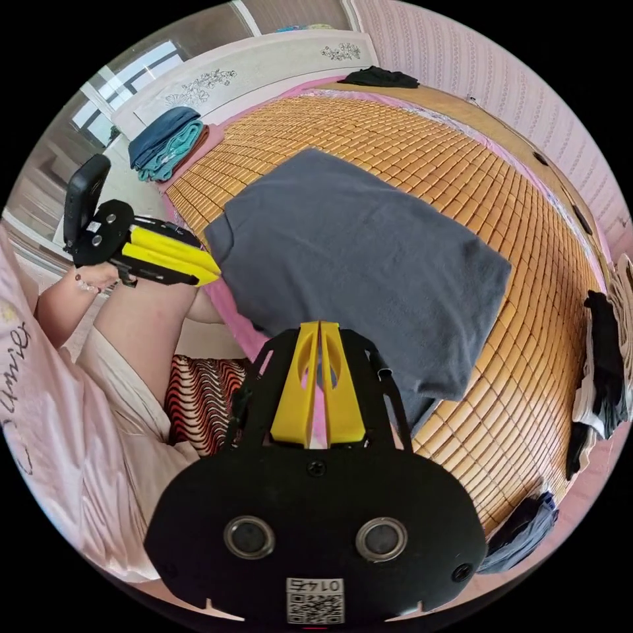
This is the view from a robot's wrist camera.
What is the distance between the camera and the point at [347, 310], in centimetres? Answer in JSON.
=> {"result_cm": 20.8}
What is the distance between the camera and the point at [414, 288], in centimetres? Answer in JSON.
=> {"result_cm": 19.7}
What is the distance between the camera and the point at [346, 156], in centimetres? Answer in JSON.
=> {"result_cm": 28.0}
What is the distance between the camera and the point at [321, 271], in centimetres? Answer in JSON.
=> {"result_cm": 22.4}
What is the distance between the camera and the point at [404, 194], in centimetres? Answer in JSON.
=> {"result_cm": 22.9}
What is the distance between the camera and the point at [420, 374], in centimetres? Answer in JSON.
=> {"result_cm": 17.4}
